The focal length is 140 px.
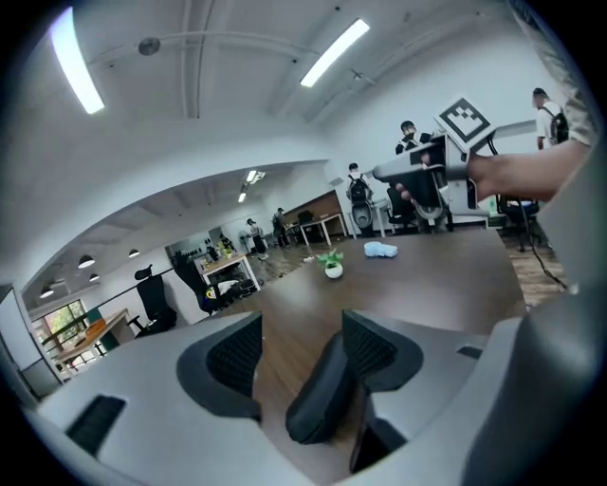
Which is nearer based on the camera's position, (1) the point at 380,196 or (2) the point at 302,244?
(1) the point at 380,196

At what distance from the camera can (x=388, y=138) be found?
2.078 meters

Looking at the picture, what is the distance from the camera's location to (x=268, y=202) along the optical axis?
564.0 centimetres

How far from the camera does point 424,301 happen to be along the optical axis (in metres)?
0.243

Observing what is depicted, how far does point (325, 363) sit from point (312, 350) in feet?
0.333

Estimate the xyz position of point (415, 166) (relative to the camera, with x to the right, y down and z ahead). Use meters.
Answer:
(0.157, -0.104, 0.152)

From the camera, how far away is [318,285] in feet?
1.658

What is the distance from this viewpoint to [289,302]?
45.7 centimetres

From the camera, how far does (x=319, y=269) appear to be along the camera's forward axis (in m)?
0.653

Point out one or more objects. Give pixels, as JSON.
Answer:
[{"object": "case", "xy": [322, 389]}]

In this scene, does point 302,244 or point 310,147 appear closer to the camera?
point 310,147

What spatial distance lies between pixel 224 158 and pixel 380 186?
3102 mm

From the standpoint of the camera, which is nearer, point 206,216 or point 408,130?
point 408,130

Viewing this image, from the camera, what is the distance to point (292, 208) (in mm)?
5882

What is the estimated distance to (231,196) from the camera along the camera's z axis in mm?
4876

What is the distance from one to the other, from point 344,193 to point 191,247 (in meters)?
5.027

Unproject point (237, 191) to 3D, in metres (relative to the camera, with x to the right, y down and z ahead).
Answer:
(-2.412, -1.928, 4.956)

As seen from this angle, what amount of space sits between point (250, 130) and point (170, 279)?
287.7 centimetres
